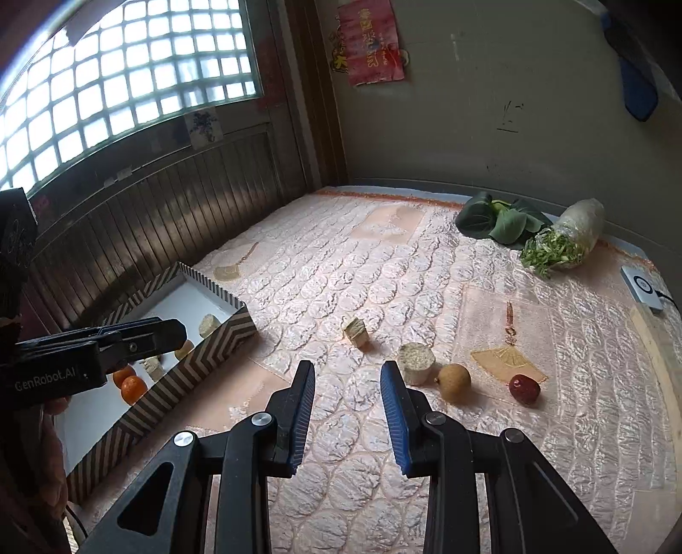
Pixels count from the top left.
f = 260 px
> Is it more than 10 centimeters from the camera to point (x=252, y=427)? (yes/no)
no
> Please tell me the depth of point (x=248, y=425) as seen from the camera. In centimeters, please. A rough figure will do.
about 7 centimeters
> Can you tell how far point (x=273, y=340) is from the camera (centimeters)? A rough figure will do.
about 25 centimeters
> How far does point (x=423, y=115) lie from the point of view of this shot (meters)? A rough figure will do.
about 0.51 meters
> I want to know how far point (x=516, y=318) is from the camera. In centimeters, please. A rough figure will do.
about 23 centimeters
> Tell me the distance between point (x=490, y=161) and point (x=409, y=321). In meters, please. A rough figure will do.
about 0.53 meters
